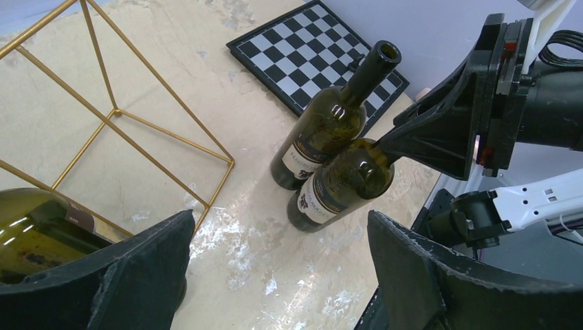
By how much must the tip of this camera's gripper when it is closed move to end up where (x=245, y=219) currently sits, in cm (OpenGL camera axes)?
(-7.1, -5.7, -31.4)

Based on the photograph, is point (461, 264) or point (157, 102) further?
point (157, 102)

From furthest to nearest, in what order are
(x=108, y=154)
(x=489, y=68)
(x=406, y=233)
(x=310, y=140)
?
(x=108, y=154), (x=310, y=140), (x=489, y=68), (x=406, y=233)

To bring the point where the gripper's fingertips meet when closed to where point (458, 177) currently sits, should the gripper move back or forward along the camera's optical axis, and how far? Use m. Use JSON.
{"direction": "forward", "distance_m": 0.097}

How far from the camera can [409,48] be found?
27.04 inches

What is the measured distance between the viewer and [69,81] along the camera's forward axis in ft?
1.49

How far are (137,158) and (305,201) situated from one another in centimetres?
26.2

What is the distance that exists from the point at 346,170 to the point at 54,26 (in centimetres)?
53.7

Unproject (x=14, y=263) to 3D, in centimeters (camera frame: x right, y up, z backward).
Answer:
(-20.6, -7.0, -21.4)

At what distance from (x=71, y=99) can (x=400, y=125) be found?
47.5 centimetres

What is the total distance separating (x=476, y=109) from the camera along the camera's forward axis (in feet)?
0.65

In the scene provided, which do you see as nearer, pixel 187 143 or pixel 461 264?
pixel 461 264

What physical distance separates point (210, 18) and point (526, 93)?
600mm

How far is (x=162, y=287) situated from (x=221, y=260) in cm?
33.3

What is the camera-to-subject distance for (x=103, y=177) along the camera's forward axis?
16.36 inches

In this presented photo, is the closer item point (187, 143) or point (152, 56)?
point (187, 143)

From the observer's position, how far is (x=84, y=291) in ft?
0.23

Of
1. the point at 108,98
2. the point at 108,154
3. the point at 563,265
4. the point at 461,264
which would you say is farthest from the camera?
the point at 563,265

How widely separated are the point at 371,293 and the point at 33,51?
2.162ft

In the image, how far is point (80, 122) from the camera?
435 mm

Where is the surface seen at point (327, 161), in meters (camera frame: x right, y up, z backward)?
(0.040, 0.008, -0.380)

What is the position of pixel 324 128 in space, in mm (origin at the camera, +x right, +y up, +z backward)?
(33, 46, -350)

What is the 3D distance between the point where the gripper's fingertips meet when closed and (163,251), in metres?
0.06

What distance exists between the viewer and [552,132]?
192 mm

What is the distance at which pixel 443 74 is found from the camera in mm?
675

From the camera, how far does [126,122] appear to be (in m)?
0.46

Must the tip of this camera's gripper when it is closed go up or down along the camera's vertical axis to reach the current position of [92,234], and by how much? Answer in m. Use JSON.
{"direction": "down", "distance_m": 0.035}
